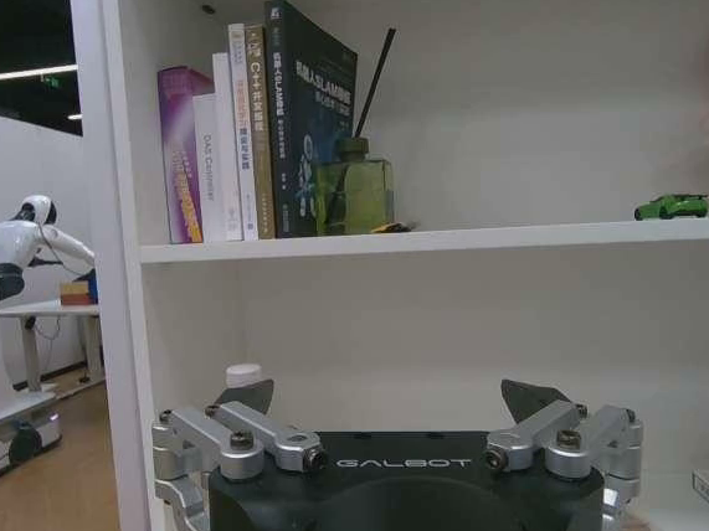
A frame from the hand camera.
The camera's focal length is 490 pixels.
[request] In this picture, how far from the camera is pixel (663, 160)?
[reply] around 630 millimetres
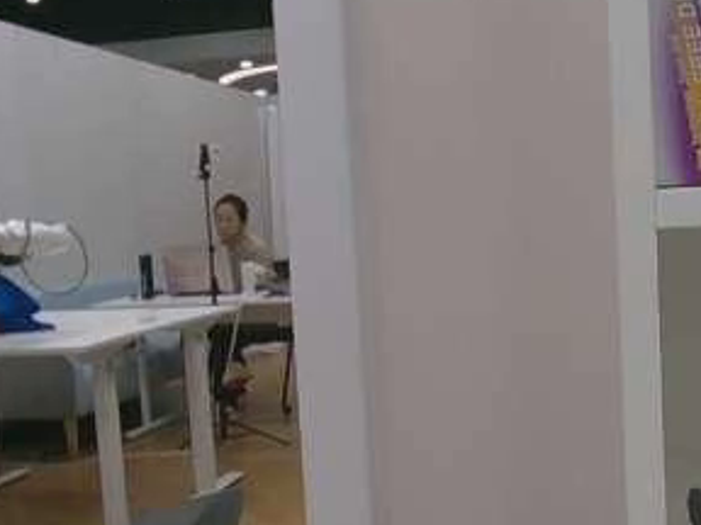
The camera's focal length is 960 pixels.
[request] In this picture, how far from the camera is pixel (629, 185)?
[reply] around 434 millimetres
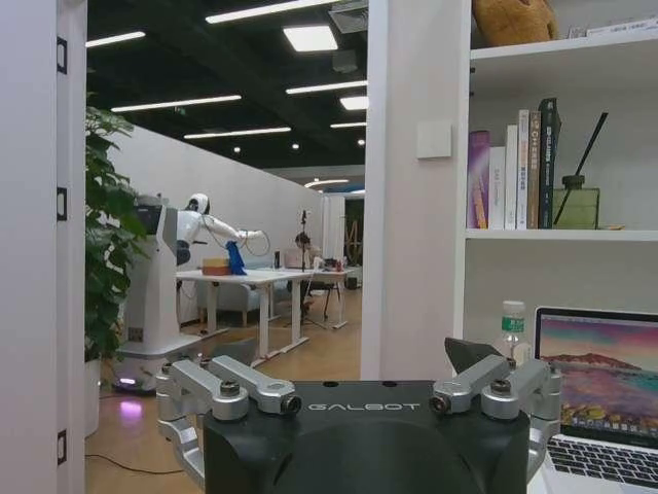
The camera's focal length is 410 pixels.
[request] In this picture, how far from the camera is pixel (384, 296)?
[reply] around 1097 millimetres
